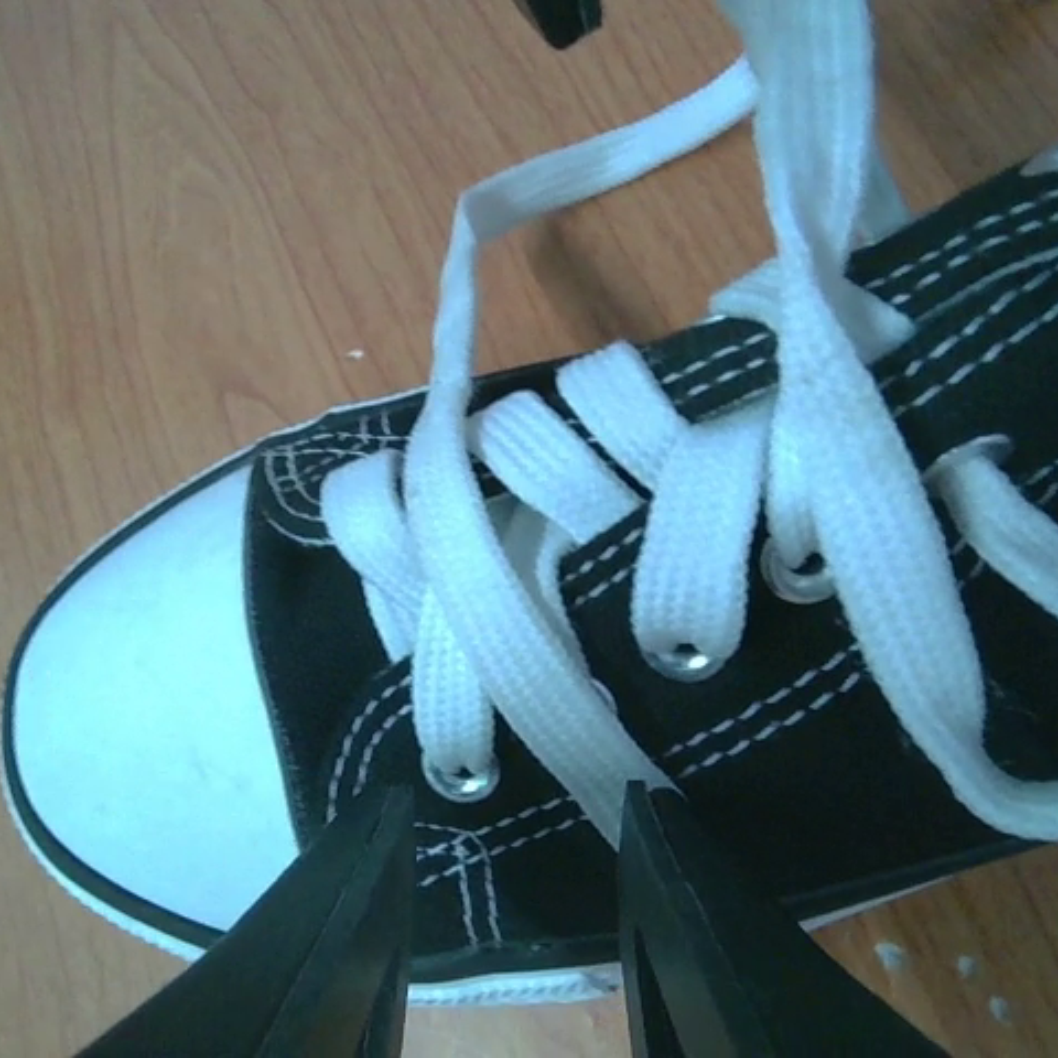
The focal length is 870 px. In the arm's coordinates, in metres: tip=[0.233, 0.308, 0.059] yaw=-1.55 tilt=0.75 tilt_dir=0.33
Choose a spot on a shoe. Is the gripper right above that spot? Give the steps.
Shoe: at (508, 594)
Spot straight below the gripper: (536, 827)
Gap right in the picture ~ 0.003 m
Gap up in the picture ~ 0.025 m
Picture right, in the arm's axes = (cos(yaw), sin(yaw)) = (cos(-1.55), sin(-1.55)) = (0.021, -1.000)
Picture up, in the arm's axes = (-sin(yaw), cos(yaw)) = (1.000, 0.021)
Move = gap right * picture right + gap up * picture up = 0.003 * (0.021, -1.000) + 0.025 * (1.000, 0.021) = (0.025, -0.002) m
Goal = tip + move = (0.233, 0.308) + (0.025, -0.002) = (0.258, 0.306) m
Distance to move = sqrt(0.025**2 + (-0.002)**2) = 0.025 m
Lined up (within 0.02 m)? 0.025 >= 0.02, so no
